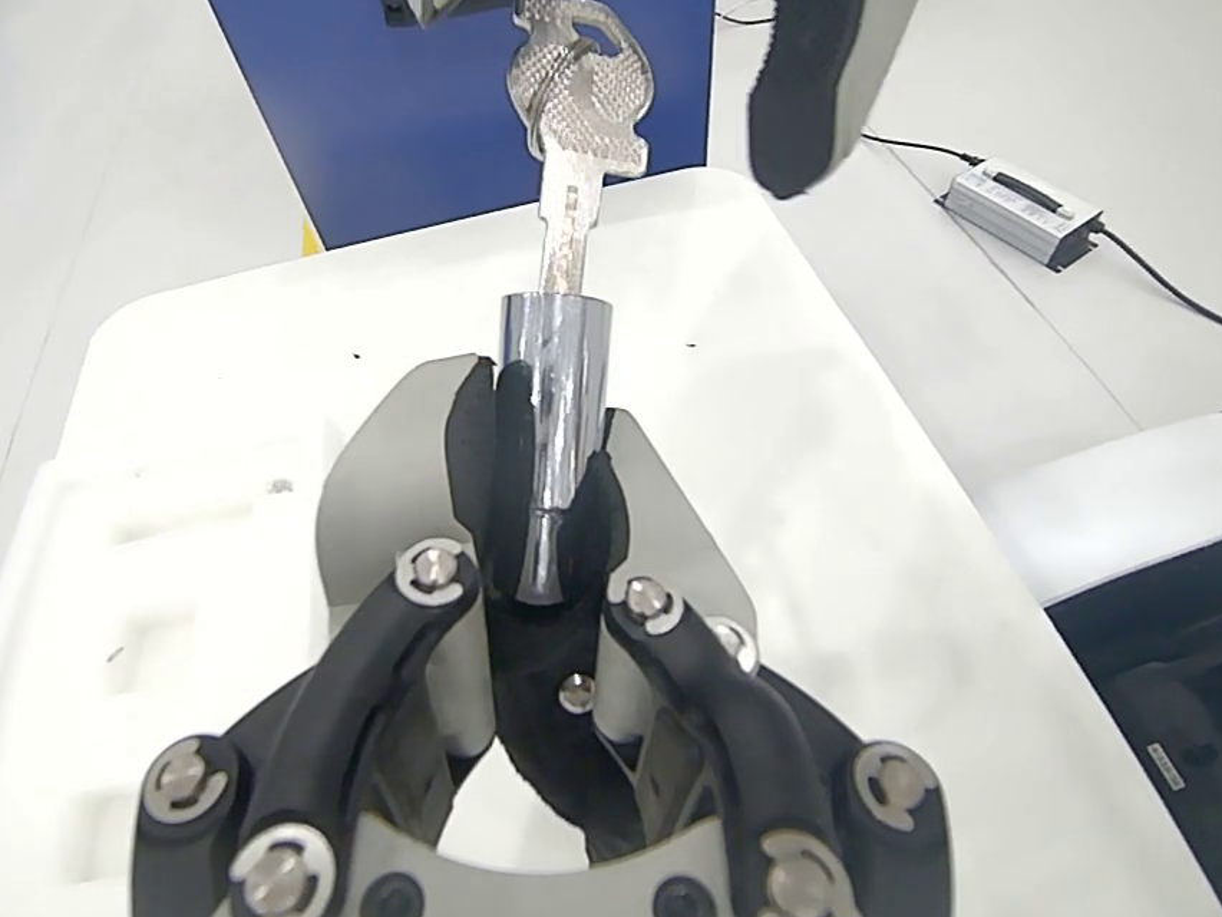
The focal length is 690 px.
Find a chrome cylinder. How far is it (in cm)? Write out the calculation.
Pixel: (557, 336)
Edges: (547, 603), (557, 295)
Apparent size = sqrt((557 - 547)^2 + (603 - 295)^2) = 308 px
Real size: about 4.8 cm
Distance = focal length * real size / apparent size = 690 * 4.8 / 308 = 10.8 cm
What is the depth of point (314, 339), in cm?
55.8
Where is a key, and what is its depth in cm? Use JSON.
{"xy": [581, 95], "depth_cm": 12.4}
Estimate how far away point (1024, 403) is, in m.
1.11
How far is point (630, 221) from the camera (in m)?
0.60
